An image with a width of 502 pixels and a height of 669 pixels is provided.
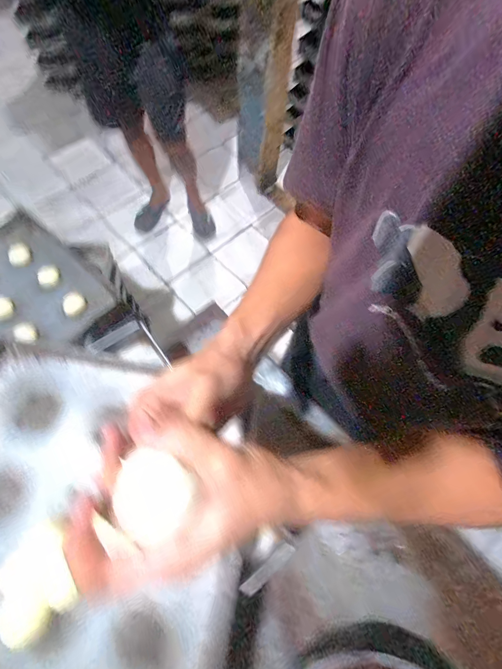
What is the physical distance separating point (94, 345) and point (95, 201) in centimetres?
143.6

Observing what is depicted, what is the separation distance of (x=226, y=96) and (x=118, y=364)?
134.1 centimetres

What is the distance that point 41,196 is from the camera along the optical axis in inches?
62.78

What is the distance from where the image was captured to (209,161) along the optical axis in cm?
179.1

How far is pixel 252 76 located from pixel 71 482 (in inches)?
62.47

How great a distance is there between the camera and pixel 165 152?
63.27 inches

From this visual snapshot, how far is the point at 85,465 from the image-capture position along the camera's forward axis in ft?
1.653

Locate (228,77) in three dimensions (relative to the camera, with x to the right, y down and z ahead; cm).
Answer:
(-9.0, -103.2, 130.0)

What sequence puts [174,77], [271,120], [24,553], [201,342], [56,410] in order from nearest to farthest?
1. [24,553]
2. [56,410]
3. [201,342]
4. [174,77]
5. [271,120]

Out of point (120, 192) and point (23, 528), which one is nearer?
point (23, 528)

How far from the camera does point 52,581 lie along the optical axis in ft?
1.407

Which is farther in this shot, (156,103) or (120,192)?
(120,192)

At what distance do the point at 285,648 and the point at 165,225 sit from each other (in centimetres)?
169.9

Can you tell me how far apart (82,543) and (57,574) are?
1.185 ft

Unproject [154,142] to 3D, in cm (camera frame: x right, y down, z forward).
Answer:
(-46.2, -91.6, 154.2)

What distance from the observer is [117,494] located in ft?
0.603

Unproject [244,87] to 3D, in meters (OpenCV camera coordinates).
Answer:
(-0.027, -1.052, 1.381)

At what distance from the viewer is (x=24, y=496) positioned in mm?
482

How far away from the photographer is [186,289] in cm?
164.1

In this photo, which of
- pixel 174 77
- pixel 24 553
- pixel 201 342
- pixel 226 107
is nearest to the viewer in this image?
pixel 24 553

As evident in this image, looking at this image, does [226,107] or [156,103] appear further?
[226,107]

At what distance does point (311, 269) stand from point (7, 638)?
0.595 metres

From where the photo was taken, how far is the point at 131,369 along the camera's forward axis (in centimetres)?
56.7
